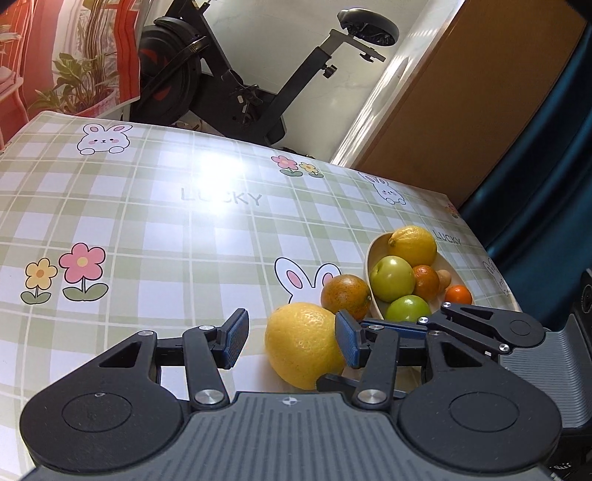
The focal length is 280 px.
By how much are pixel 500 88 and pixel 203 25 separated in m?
0.939

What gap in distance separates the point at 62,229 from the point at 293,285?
212mm

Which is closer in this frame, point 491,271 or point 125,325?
point 125,325

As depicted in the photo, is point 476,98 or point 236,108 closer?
point 476,98

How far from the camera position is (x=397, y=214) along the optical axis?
0.422m

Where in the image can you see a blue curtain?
(548,155)

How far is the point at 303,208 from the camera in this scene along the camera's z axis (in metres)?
0.325

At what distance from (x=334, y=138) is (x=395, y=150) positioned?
25.50 inches

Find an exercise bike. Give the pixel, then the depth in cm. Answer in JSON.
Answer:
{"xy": [234, 77], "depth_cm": 66.4}

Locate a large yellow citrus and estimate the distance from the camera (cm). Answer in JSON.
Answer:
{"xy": [302, 342], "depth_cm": 15.7}

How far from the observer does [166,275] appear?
0.651 feet

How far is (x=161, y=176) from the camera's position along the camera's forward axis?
0.263m

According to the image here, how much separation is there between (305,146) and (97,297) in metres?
1.219

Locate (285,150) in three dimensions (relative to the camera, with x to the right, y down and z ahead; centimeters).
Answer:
(-2.0, -46.6, 123.7)

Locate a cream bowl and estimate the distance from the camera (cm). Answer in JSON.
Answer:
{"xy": [372, 259], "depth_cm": 27.9}

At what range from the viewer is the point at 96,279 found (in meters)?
0.167

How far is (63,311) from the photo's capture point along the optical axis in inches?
5.54

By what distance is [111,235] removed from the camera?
0.640 feet

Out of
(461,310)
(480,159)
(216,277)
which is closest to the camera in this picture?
(461,310)

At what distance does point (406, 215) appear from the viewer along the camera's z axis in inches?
17.05

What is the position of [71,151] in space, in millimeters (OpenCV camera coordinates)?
(-252, -114, 229)
